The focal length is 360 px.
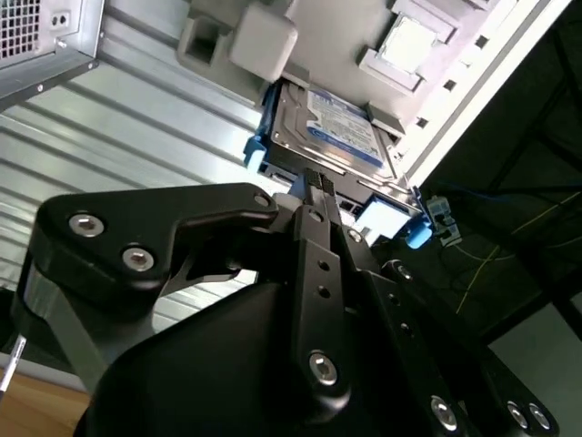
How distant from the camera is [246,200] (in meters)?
0.111

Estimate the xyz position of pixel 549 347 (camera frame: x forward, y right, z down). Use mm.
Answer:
(1470, 1074, 539)

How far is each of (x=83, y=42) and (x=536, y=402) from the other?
1.223ft

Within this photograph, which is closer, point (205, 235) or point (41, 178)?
point (205, 235)

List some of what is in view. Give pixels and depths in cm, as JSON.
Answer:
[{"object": "grey fixture plate", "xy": [318, 27], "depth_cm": 29.2}, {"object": "disk", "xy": [332, 127], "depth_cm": 24.8}]

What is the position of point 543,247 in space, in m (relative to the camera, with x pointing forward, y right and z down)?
(1.407, 1.002, 0.120)

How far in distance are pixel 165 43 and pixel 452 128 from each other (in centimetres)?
27.5

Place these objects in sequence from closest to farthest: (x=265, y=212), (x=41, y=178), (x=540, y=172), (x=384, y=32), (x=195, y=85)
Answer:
(x=265, y=212) < (x=384, y=32) < (x=195, y=85) < (x=41, y=178) < (x=540, y=172)

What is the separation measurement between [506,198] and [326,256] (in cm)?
142.7

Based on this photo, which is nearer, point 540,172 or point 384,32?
point 384,32

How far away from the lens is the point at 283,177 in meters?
0.207

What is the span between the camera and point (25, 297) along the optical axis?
78mm

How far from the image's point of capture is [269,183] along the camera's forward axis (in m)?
0.388

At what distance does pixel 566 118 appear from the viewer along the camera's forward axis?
3.683 feet

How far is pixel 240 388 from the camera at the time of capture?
62 millimetres

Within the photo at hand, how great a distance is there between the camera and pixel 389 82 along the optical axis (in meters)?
0.304

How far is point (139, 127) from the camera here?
35.8cm

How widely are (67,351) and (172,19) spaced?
12.03 inches
